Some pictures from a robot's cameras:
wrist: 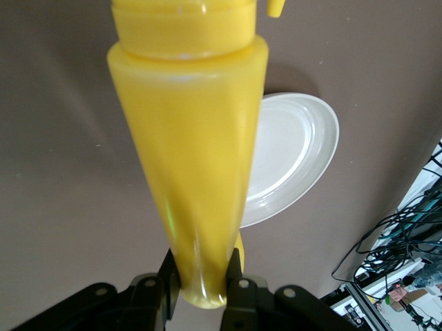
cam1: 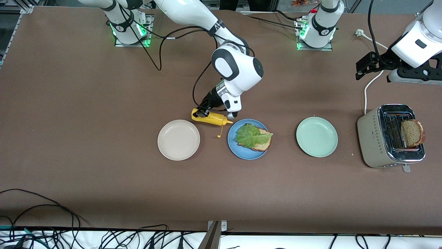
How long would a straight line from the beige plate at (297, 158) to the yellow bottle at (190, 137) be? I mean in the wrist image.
Approx. 28.8 centimetres
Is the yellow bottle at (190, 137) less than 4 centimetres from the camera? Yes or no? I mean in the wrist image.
No
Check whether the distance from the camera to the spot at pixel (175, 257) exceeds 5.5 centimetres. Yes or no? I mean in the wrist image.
Yes
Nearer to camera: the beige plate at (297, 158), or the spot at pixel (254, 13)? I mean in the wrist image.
The spot at pixel (254, 13)
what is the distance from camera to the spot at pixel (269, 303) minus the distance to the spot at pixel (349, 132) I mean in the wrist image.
Approx. -25.6 centimetres
